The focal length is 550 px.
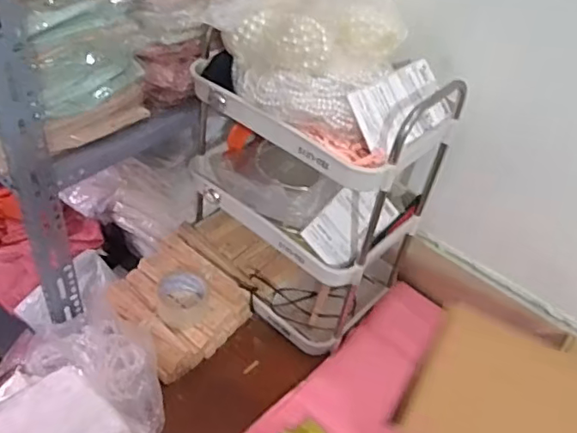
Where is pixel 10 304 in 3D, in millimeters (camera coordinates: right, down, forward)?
(-572, 181, 1107)

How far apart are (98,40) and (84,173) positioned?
19.5cm

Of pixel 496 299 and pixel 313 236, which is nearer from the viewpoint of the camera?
pixel 313 236

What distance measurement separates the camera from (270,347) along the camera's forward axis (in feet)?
3.194

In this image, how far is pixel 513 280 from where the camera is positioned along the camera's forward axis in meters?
0.994

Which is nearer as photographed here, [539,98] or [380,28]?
[380,28]

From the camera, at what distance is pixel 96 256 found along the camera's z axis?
1132 millimetres

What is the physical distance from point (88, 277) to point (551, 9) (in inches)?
36.44

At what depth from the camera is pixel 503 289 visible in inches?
38.23

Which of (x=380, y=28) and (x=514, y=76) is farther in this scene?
(x=514, y=76)

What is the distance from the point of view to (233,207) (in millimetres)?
925

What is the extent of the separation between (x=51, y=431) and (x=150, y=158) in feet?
1.915

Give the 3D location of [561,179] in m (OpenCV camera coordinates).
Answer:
(0.437, -0.058, 0.909)

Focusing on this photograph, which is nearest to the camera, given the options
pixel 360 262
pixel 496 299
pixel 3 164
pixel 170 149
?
pixel 3 164

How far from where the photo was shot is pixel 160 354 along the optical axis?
893 mm

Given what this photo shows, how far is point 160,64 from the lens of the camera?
0.856 metres

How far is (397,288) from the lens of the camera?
1.063 m

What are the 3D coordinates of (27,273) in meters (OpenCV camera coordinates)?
(-0.538, 0.118, 1.108)

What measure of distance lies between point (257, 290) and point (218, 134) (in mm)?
365

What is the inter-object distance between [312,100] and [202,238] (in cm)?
43.7

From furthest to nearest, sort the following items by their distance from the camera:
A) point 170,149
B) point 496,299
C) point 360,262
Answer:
point 170,149, point 496,299, point 360,262

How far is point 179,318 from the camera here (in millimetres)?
950

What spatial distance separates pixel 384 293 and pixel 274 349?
24.2 cm
